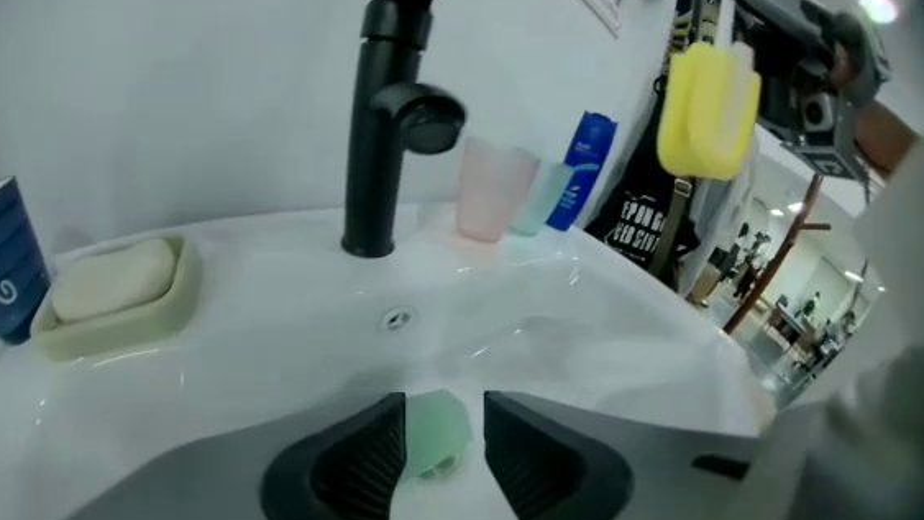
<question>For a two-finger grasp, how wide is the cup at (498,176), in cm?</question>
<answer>Around 6.7cm across.</answer>
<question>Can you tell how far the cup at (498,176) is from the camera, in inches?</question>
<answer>Approximately 8.9in.</answer>
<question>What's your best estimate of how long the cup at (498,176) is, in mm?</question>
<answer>96mm.</answer>
